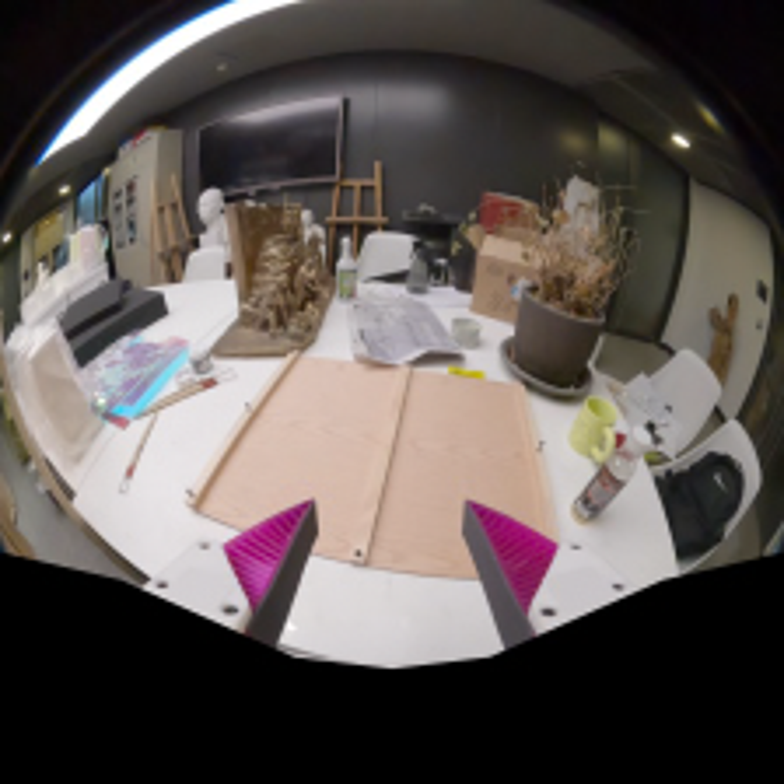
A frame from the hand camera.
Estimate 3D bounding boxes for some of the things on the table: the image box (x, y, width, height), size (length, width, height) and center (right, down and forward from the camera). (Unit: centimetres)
1. wooden board: [196, 357, 360, 221], [55.2, 44.2, 1.8], [-0.4, 8.7, 52.2] cm

